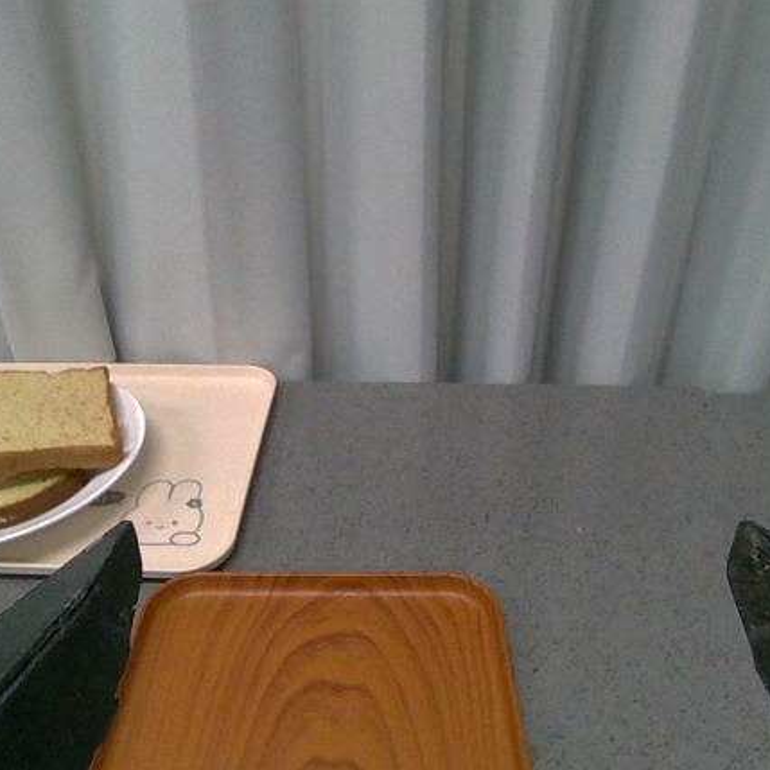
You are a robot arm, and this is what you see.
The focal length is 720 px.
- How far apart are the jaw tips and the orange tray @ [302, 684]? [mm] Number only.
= 337
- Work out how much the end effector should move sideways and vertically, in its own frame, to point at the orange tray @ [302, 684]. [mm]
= 42 to the left, 280 down
